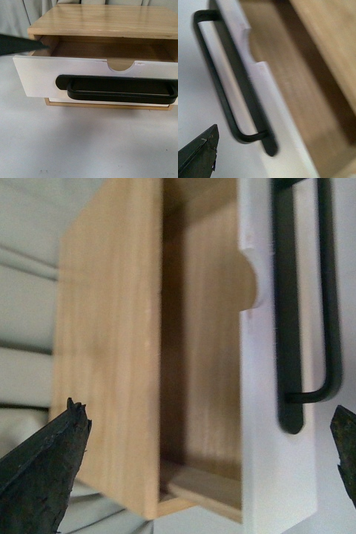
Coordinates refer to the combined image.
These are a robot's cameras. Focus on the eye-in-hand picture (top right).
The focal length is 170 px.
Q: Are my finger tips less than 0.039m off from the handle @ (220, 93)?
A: no
